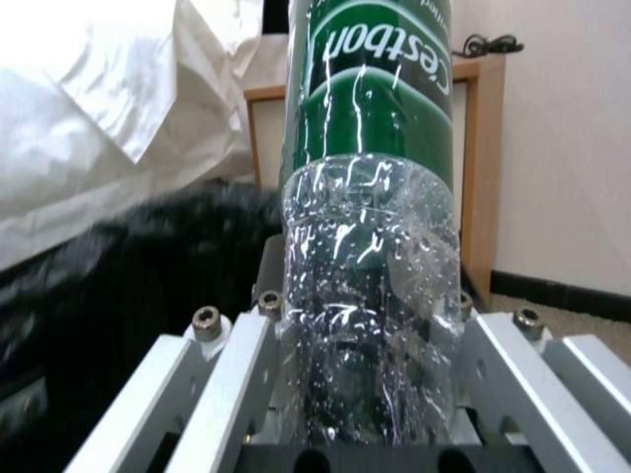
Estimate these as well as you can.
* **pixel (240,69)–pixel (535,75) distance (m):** 0.62
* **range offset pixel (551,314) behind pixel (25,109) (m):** 0.38
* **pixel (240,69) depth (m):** 0.68
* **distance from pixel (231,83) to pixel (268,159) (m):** 0.12
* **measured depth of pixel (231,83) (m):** 0.53
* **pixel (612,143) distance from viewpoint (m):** 0.63
